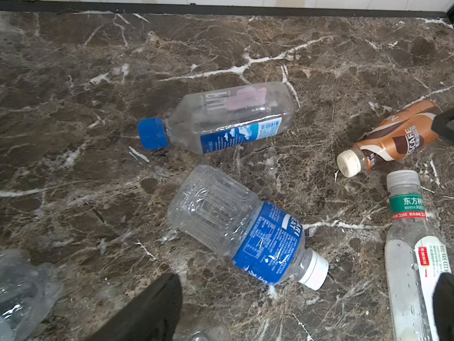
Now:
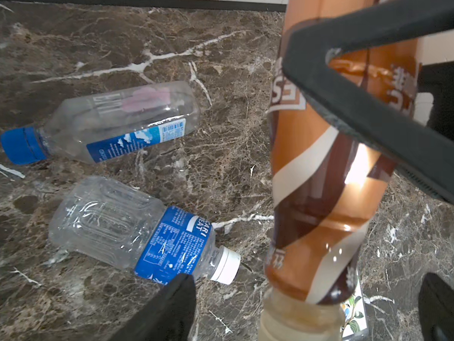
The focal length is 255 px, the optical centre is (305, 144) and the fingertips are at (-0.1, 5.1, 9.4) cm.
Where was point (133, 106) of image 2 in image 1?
[234, 104]
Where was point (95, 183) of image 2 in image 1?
[206, 172]
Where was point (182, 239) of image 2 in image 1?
[277, 235]
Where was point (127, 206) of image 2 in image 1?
[232, 196]
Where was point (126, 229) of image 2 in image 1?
[230, 218]
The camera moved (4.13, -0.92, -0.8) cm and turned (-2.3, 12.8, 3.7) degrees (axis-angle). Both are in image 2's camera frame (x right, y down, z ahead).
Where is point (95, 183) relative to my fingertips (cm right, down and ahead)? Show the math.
Match in image 1: (206, 172)
Lens distortion: small
Corrected for the turn = (206, 172) rotated by (2.3, -12.8, -3.7) degrees = (136, 174)
Disparity in x = 136 - 95 = 41 px
Pixels from centre = 136 - 305 = -169 px
Depth = (focal length × move right - pixels from centre × move ahead) / disparity = (255 × 4.13 - (-169) × (-0.8)) / 41 = (1053.15 - 135.2) / 41 = 917.95 / 41 = 22.4 cm
Right of the camera ≈ -18.5 cm
Down from the camera ≈ 3.2 cm
Offset = (right, down, depth) - fingertips = (-18.5, 3.2, 22.4) - (-0.1, 5.1, 9.4) = (-18.4, -1.9, 13.0) cm
Between the fingers? no
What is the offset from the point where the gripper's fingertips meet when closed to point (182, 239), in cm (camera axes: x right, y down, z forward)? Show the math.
Match in image 1: (277, 235)
Lens distortion: small
Corrected for the turn = (277, 235) rotated by (2.3, -12.8, -3.7) degrees = (224, 231)
Disparity in x = 224 - 182 = 42 px
Pixels from centre = 224 - 305 = -81 px
Depth = (focal length × move right - pixels from centre × move ahead) / disparity = (255 × 4.13 - (-81) × (-0.8)) / 42 = (1053.15 - 64.8) / 42 = 988.35 / 42 = 23.5 cm
Right of the camera ≈ -11.4 cm
Down from the camera ≈ 8.2 cm
Offset = (right, down, depth) - fingertips = (-11.4, 8.2, 23.5) - (-0.1, 5.1, 9.4) = (-11.3, 3.1, 14.1) cm
Between the fingers? no
